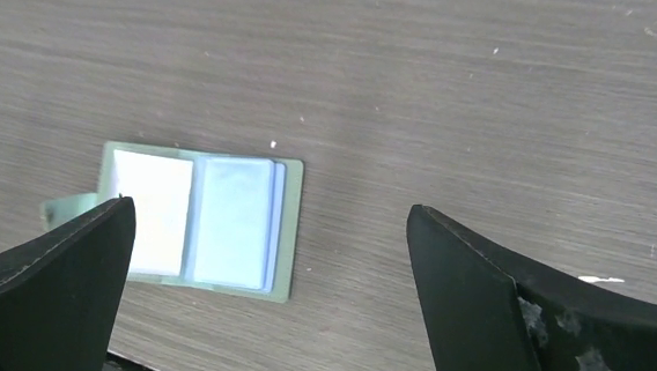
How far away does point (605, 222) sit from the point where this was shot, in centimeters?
34.2cm or so.
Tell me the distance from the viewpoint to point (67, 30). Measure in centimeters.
Approximately 42.1cm.
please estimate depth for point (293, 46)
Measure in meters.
0.386m, roughly.
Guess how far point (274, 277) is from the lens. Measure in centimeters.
It's about 36.7cm away.
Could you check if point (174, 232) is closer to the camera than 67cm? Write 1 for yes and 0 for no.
1
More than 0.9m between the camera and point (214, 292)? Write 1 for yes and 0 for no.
0
